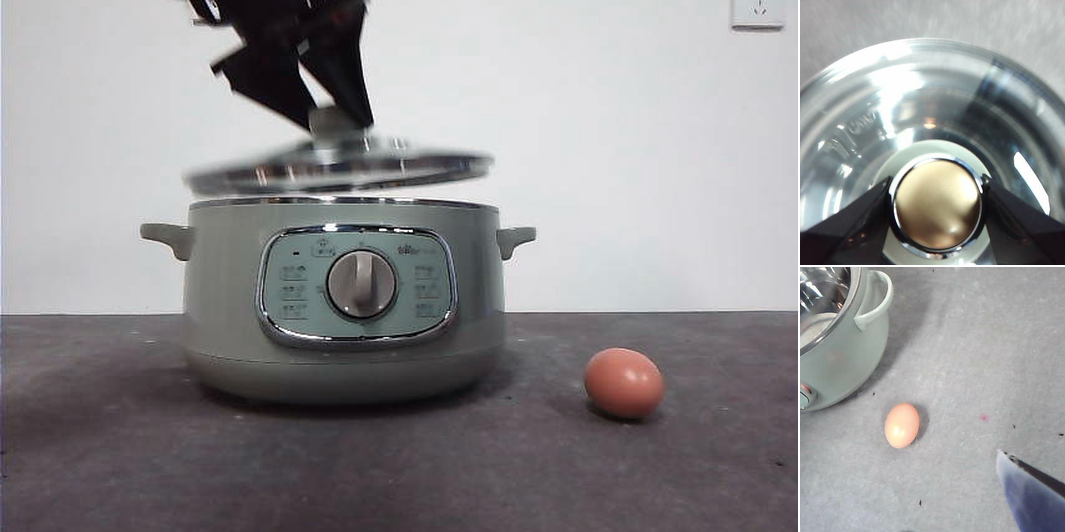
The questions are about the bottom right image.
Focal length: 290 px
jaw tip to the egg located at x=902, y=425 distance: 227 mm
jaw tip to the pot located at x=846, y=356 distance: 244 mm
